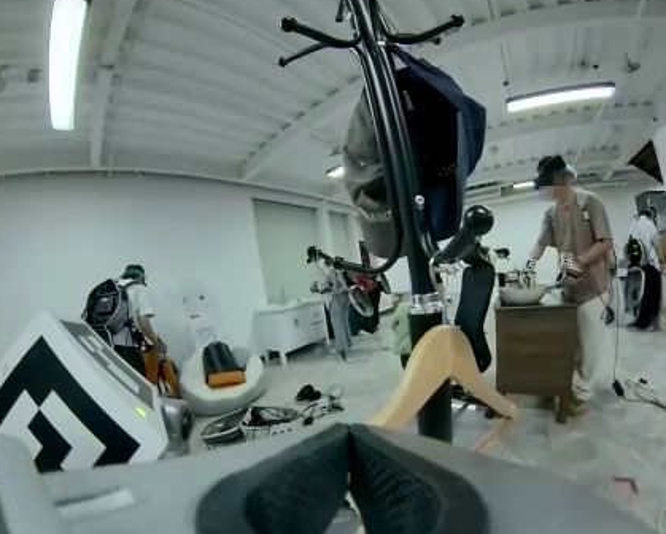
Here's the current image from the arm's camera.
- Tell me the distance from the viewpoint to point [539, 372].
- Estimated at 1.04 meters.
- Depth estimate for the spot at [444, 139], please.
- That's 0.29 meters.
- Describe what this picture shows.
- A wide-angle view of a bright white room shows a rack with caps and a clothes hanger in front, while several people stand working at furniture around the room.
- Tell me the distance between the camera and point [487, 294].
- Around 1.24 meters.
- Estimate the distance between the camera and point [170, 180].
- 2.89 meters from the camera.
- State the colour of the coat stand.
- The coat stand is black.
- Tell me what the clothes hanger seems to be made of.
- Light-coloured wood
